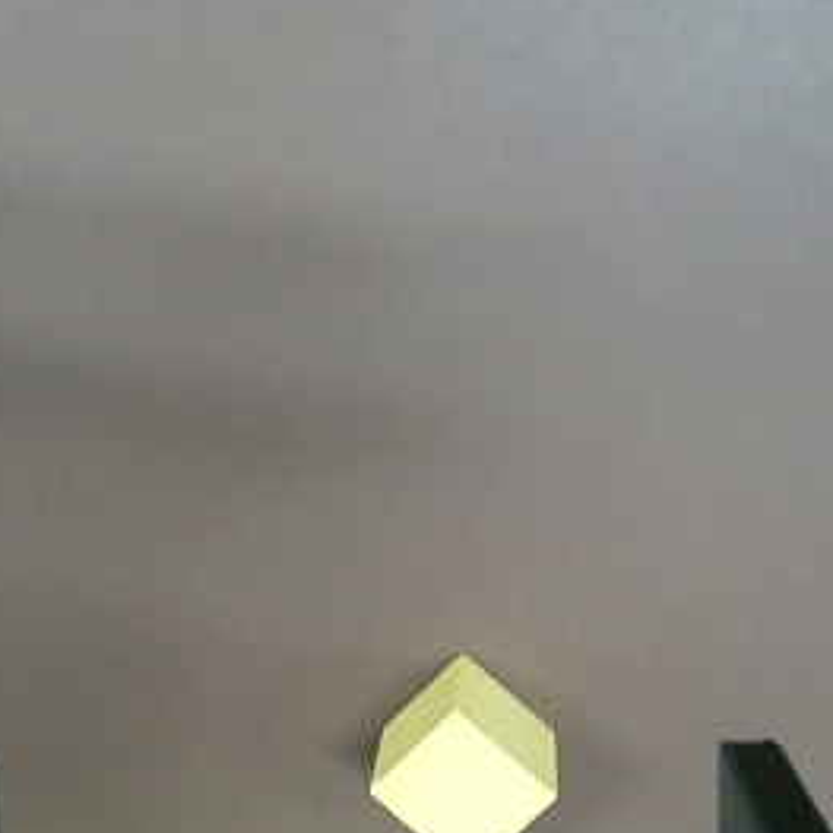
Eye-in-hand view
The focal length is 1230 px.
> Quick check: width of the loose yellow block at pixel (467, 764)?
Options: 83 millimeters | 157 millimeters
83 millimeters
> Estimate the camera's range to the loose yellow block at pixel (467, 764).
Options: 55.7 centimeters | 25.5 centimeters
55.7 centimeters
